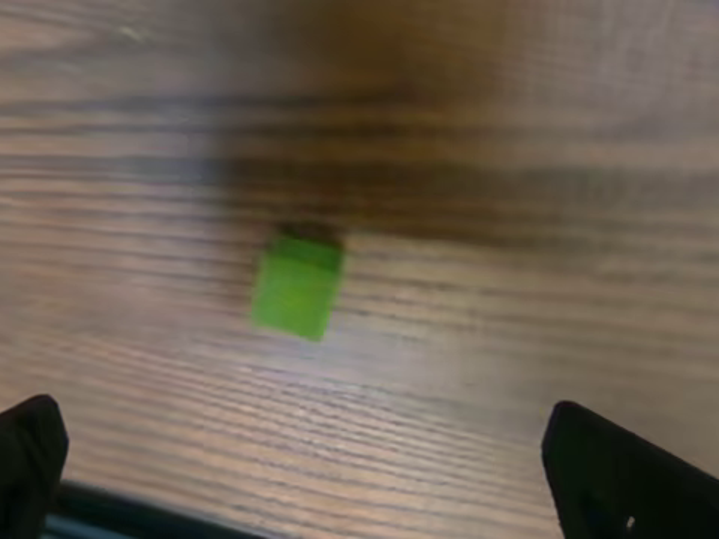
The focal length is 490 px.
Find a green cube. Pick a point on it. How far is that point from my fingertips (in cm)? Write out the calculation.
Where the fingertips would meet: pixel (298, 425), depth ≈ 9.9 cm
Green cube: pixel (297, 286), depth ≈ 15.8 cm
Forward = object depth - fingertip depth = 15.8 - 9.9 = 5.9 cm
Right of the fingertips ≈ 0.0 cm
Down from the fingertips ≈ -2.7 cm
Distance = √(forward² + right² + down²) = √(5.9² + 0.0² + (-2.7)²) = 6.5 cm
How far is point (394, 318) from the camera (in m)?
0.18
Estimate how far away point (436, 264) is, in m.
0.17
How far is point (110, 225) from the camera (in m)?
0.19
